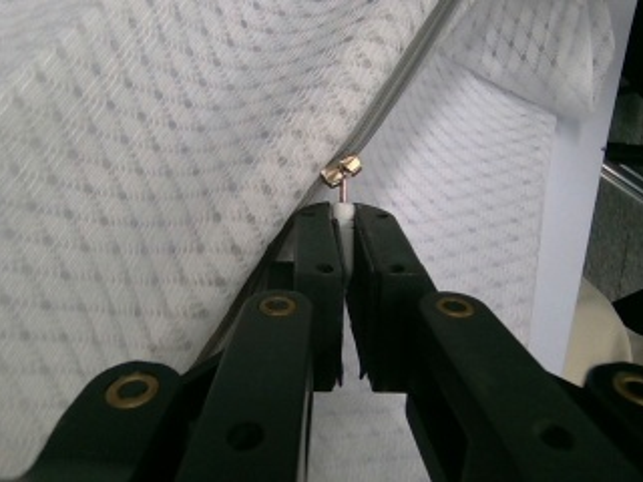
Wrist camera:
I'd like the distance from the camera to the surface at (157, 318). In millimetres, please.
111
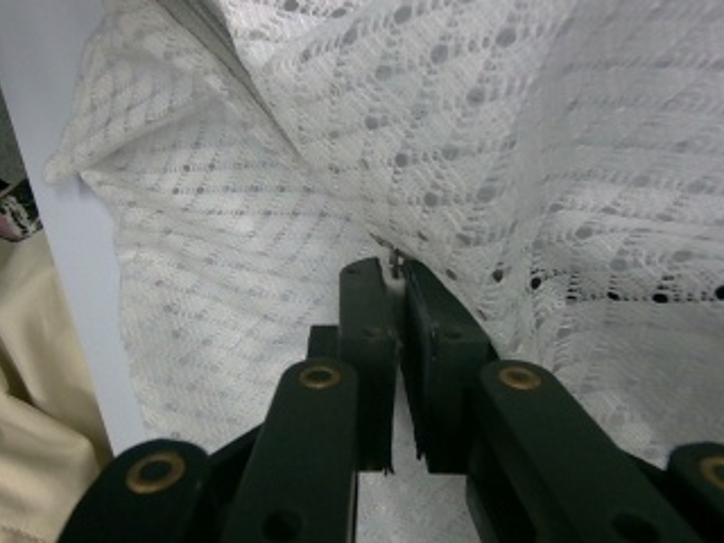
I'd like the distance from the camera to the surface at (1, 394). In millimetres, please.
185
